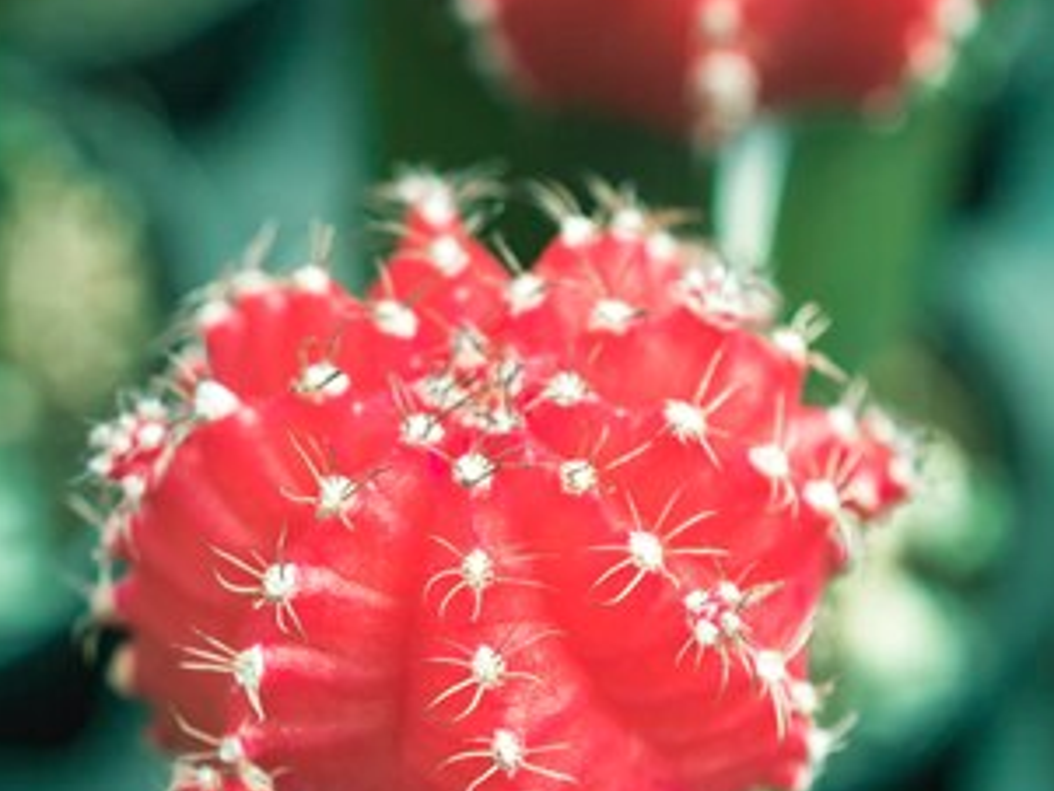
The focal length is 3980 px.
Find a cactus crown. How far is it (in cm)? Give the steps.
Pixel: (484, 561)
Edge pixels: (148, 701), (856, 393)
Size in the image = √((856 - 148)² + (701 - 393)²) = 772 px
Physical size ≈ 3.8 cm
Distance from the camera = focal length · physical size / size in the image = 3980 · 3.8 / 772 = 19.6 cm
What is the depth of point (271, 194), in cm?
33.0
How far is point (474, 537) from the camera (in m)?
0.191
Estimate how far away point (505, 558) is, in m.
0.192
